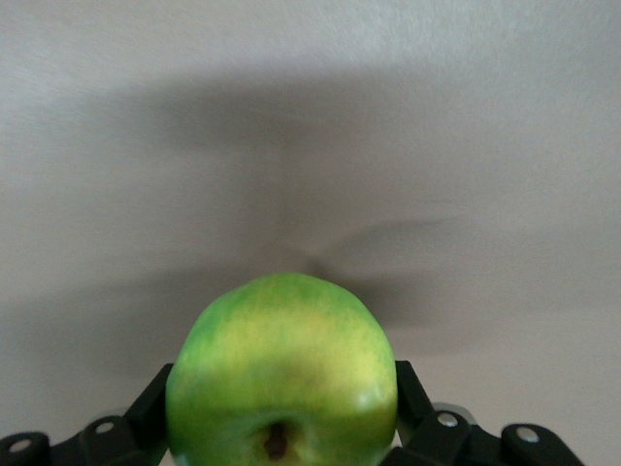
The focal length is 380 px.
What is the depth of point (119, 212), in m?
0.191
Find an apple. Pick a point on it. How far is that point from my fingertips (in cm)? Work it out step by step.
Where the fingertips would meet: pixel (288, 371), depth ~ 16.4 cm
Apple: pixel (283, 378), depth ~ 10.7 cm
Ahead = object depth - fingertip depth = 10.7 - 16.4 = -5.7 cm
Right of the fingertips ~ 0.3 cm
Down from the fingertips ~ -1.9 cm
Distance = sqrt(ahead**2 + right**2 + down**2) = sqrt((-5.7)**2 + 0.3**2 + (-1.9)**2) = 6.0 cm
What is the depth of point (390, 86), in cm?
15.7
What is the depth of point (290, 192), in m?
0.180
